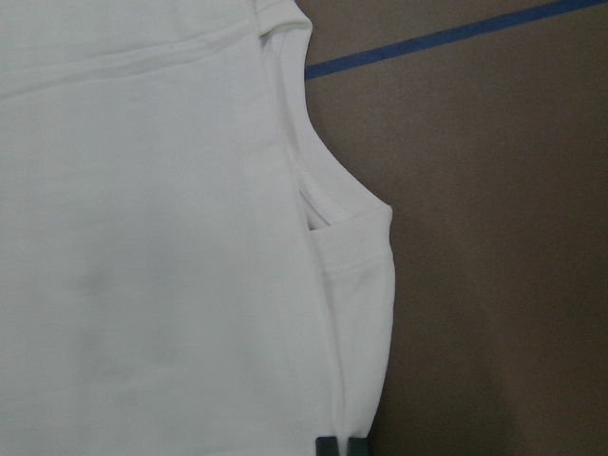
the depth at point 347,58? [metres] approximately 0.27 m
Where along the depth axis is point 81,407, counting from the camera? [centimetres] approximately 21 cm
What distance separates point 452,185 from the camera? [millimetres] approximately 233 mm
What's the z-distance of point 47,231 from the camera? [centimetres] approximately 25 cm
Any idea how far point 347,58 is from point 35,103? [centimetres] approximately 20 cm
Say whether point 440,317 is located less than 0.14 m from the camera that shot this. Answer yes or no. no
